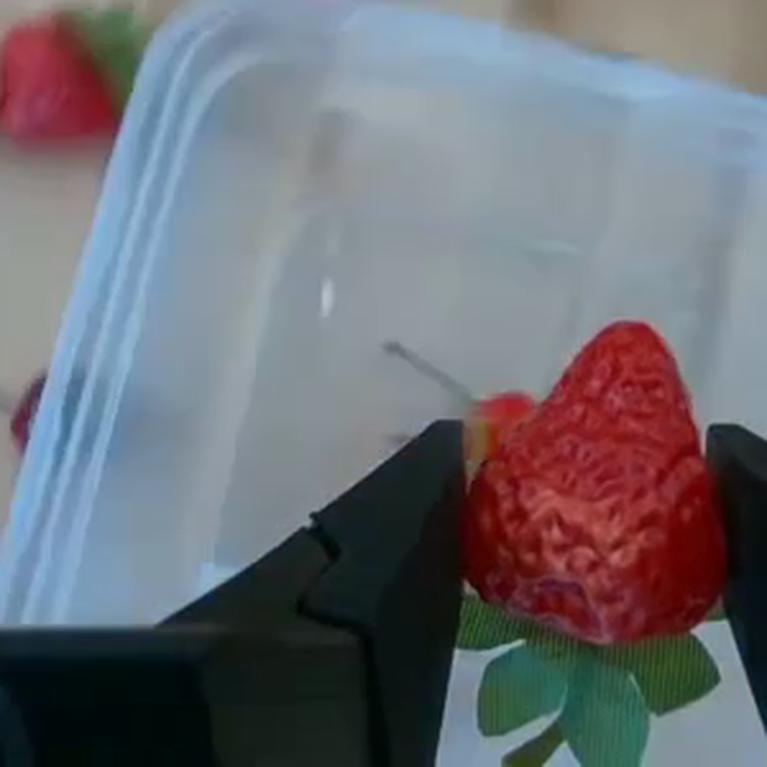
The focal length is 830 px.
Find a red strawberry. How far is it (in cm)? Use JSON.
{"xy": [594, 550], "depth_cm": 8.4}
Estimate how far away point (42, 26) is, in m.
0.221
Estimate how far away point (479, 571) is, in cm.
8.9
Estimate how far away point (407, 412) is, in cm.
23.5
